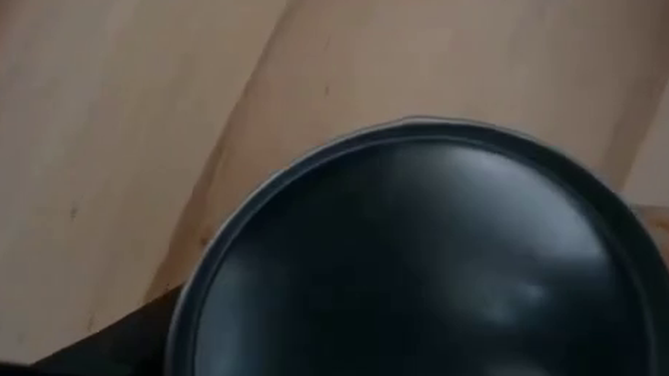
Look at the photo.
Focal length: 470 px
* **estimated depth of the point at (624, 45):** 17.7 cm
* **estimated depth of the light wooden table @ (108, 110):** 15.3 cm
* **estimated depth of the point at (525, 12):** 17.2 cm
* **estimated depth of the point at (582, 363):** 7.3 cm
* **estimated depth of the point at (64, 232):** 15.1 cm
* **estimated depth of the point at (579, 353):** 7.3 cm
